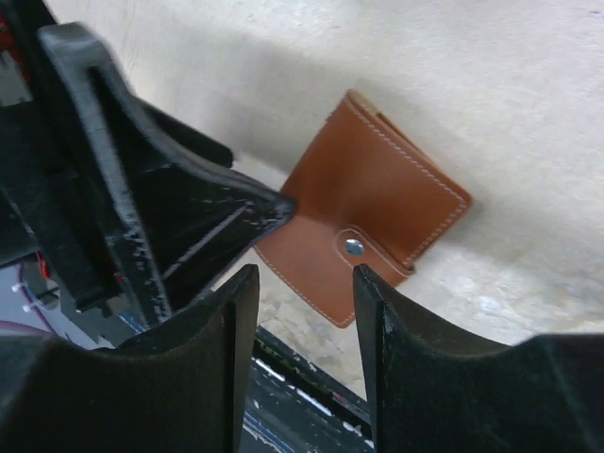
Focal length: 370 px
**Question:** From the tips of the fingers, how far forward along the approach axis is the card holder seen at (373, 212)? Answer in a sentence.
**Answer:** To be level with the card holder seen at (373, 212), the gripper must still advance 3.3 cm.

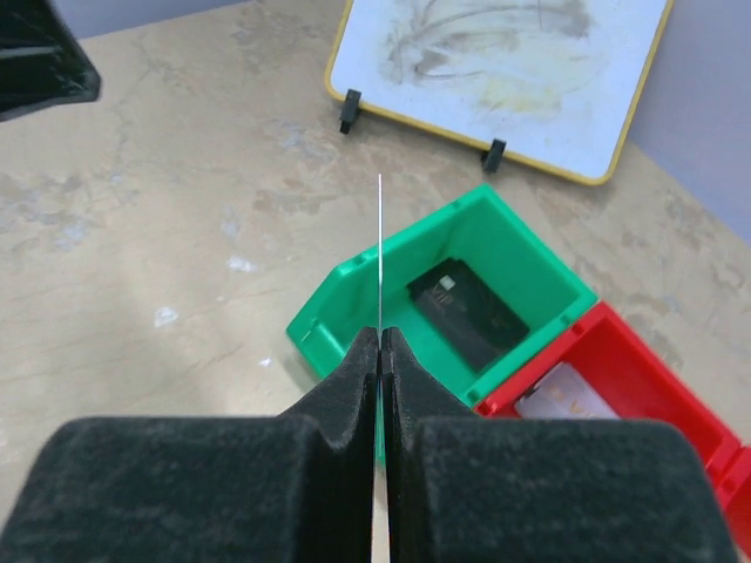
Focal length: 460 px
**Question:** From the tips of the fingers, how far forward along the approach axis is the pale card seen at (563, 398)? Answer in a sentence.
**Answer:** To be level with the pale card seen at (563, 398), the gripper must still advance 7.1 cm.

